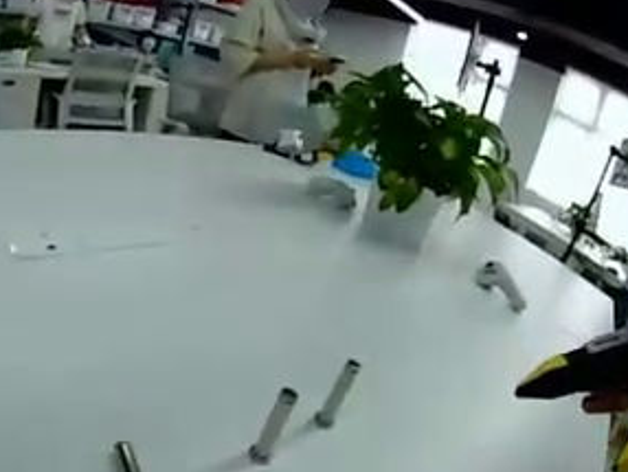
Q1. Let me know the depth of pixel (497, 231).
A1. 171.6 cm

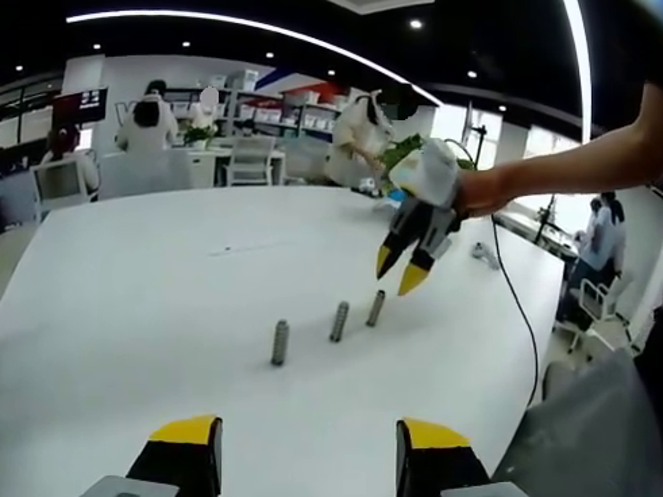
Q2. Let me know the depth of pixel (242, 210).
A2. 85.3 cm

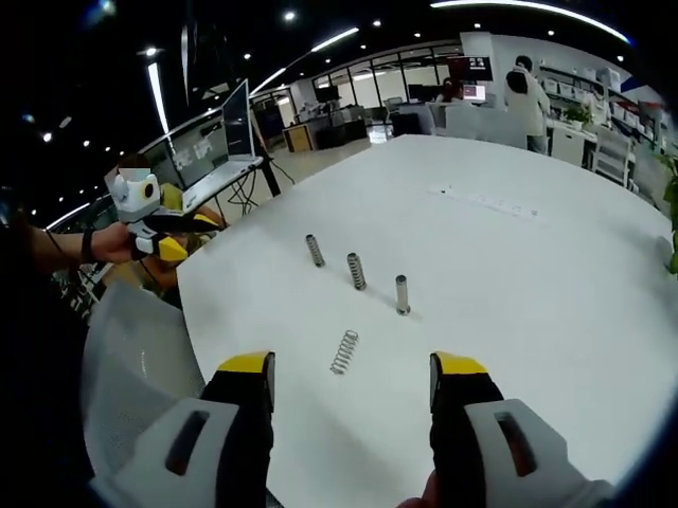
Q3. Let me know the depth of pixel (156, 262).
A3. 74.7 cm

